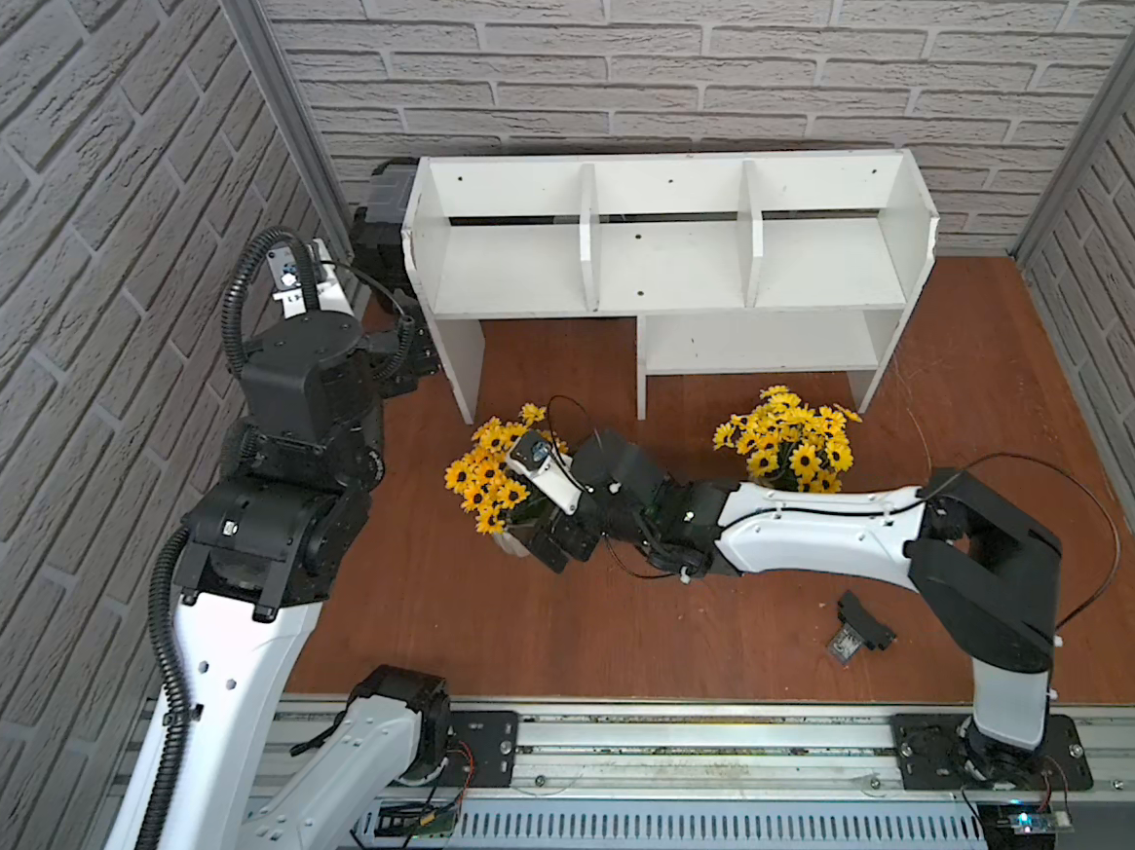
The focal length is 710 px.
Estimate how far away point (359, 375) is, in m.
0.45
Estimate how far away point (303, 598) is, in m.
0.41
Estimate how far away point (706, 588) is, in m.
0.88
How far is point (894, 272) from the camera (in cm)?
87.1
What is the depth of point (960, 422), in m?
1.03
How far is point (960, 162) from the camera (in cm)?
113.2
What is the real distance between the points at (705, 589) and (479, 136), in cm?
75.2
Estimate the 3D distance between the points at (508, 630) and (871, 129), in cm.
87.9
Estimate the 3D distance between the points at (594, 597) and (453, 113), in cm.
73.2
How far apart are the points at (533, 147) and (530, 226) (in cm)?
25.4
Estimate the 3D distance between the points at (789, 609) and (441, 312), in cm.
54.8
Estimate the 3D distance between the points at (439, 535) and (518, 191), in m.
0.45
